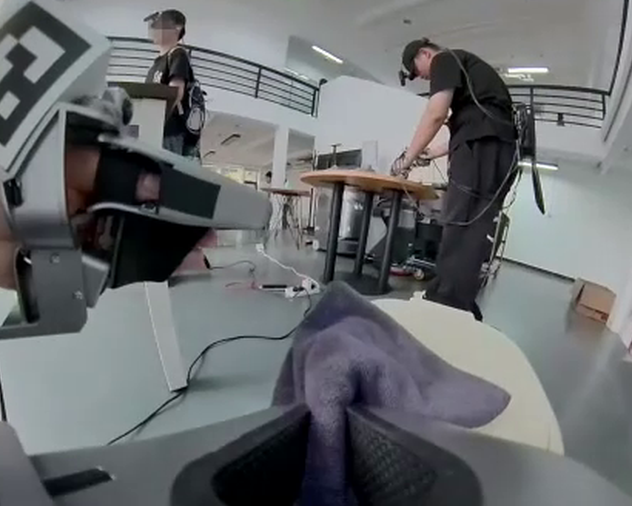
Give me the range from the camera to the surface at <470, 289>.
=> 1.03 m
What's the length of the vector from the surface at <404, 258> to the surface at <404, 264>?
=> 0.06 m
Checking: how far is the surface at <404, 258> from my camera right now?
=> 2.04 m
